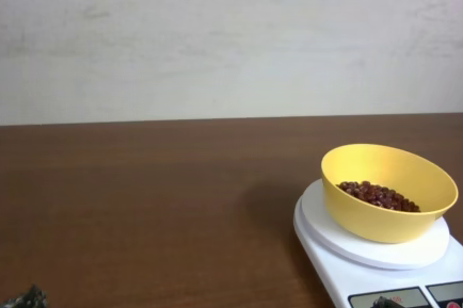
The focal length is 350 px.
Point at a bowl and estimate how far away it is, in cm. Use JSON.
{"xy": [379, 164], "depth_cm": 37.1}
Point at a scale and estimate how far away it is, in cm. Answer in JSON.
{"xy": [421, 272], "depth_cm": 30.4}
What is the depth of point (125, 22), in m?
0.518
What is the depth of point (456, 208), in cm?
43.1
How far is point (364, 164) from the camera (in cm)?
37.4
